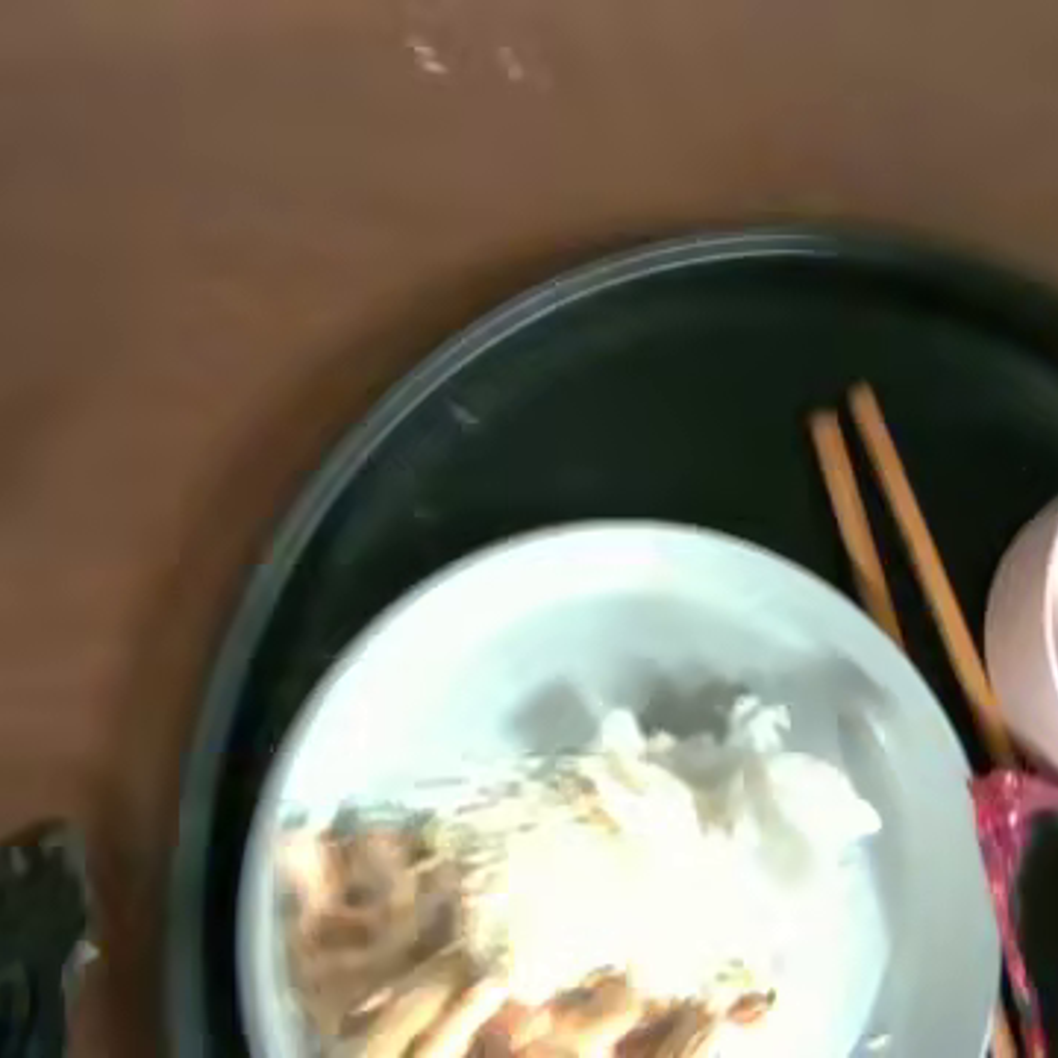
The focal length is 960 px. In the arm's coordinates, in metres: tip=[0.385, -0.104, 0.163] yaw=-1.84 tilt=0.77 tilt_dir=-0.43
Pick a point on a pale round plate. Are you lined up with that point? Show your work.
Pale round plate: at (645, 615)
Where the gripper would land if it went straight down: (461, 840)
Gap right in the picture ≈ 0.049 m
Gap up in the picture ≈ 0.060 m
Picture right, in the arm's axes = (cos(yaw), sin(yaw)) = (cos(-1.84), sin(-1.84)) = (-0.266, -0.964)
Picture up, in the arm's axes = (-sin(yaw), cos(yaw)) = (0.964, -0.266)
Move = gap right × picture right + gap up × picture up = 0.049 × (-0.266, -0.964) + 0.060 × (0.964, -0.266) = (0.045, -0.063) m
New position = tip + move = (0.385, -0.104) + (0.045, -0.063) = (0.430, -0.167) m
Distance to move = √(0.045² + (-0.063)²) = 0.077 m
Lined up (within 0.02 m)? 0.077 ≥ 0.02, so no
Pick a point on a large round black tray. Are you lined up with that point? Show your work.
Large round black tray: at (609, 407)
Where the gripper would land if it went straight down: (461, 840)
Gap right in the picture ≈ 0.039 m
Gap up in the picture ≈ 0.124 m
Picture right, in the arm's axes = (cos(yaw), sin(yaw)) = (cos(-1.84), sin(-1.84)) = (-0.266, -0.964)
Picture up, in the arm's axes = (-sin(yaw), cos(yaw)) = (0.964, -0.266)
Move = gap right × picture right + gap up × picture up = 0.039 × (-0.266, -0.964) + 0.124 × (0.964, -0.266) = (0.109, -0.071) m
New position = tip + move = (0.385, -0.104) + (0.109, -0.071) = (0.494, -0.175) m
Distance to move = √(0.109² + (-0.071)²) = 0.130 m
Lined up (within 0.02 m)? 0.130 ≥ 0.02, so no
